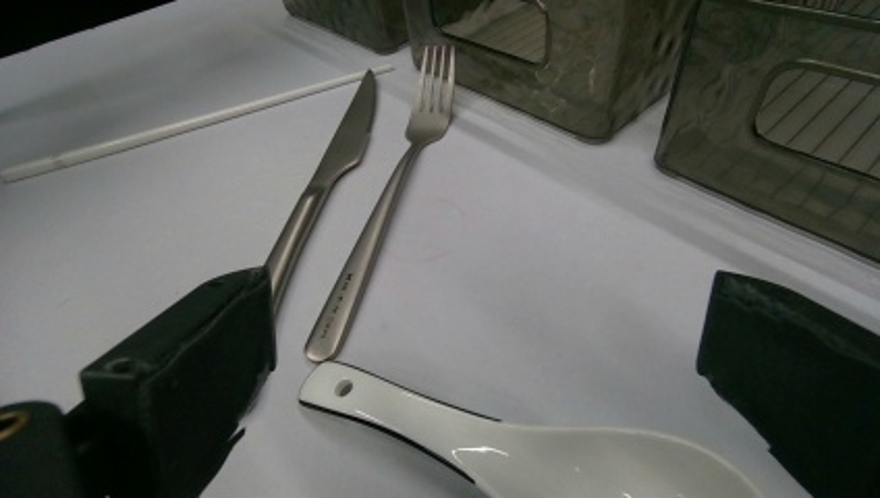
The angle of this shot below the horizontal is 47 deg.
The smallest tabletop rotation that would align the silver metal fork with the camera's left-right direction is 78 deg.
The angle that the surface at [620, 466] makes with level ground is 16 deg.
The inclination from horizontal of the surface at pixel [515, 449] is 18 deg.
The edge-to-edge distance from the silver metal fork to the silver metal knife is 19mm.
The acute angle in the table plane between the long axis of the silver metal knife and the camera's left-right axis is 80 deg.
